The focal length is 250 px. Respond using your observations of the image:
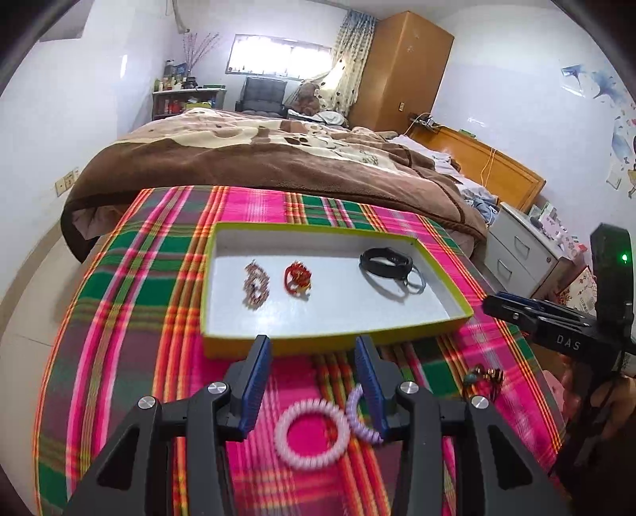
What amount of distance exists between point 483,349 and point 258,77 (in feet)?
9.692

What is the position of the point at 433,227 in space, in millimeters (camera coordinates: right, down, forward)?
(255, -109, 478)

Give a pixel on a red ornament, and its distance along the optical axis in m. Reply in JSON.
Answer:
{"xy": [297, 278], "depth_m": 0.251}

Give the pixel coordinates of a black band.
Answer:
(384, 262)

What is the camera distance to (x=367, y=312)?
0.248 m

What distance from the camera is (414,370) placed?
0.680ft

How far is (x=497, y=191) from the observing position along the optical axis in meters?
1.180

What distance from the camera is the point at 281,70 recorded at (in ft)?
6.684

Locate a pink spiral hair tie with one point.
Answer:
[312, 433]

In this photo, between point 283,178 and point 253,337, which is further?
point 283,178

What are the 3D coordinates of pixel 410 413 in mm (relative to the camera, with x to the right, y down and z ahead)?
(31, 44, 65)

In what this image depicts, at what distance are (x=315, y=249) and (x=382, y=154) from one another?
115.4 cm

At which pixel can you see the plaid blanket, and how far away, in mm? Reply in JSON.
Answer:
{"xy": [131, 302], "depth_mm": 183}

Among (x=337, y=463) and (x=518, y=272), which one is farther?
(x=518, y=272)

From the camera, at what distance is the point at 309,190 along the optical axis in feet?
2.296

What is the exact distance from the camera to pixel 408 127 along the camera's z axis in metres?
1.925

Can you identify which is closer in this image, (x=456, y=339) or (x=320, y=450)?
(x=320, y=450)

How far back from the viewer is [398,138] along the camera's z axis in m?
1.801

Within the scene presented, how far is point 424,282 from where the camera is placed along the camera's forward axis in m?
0.312

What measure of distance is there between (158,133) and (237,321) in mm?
884

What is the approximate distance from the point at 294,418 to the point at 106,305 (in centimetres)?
19.9
